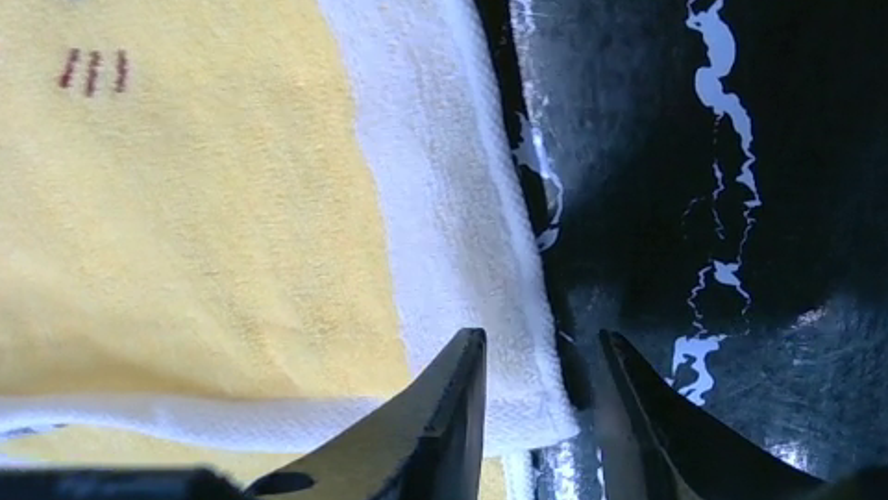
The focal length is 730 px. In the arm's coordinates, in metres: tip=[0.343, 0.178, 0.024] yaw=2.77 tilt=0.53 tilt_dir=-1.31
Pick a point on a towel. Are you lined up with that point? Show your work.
Towel: at (234, 195)
Where the gripper would land: (554, 324)
Error right in the picture ≈ -0.074 m
Error up in the picture ≈ 0.025 m
Picture right, in the arm's axes = (cos(yaw), sin(yaw)) = (cos(2.77), sin(2.77)) = (-0.932, 0.363)
Picture up, in the arm's axes = (-sin(yaw), cos(yaw)) = (-0.363, -0.932)
Move = error right · picture right + error up · picture up = -0.074 · (-0.932, 0.363) + 0.025 · (-0.363, -0.932) = (0.060, -0.050) m
Goal = tip + move = (0.343, 0.178) + (0.060, -0.050) = (0.403, 0.128) m
Distance to move = √(0.060² + (-0.050)²) = 0.078 m
Lined up (within 0.02 m)? 0.078 ≥ 0.02, so no
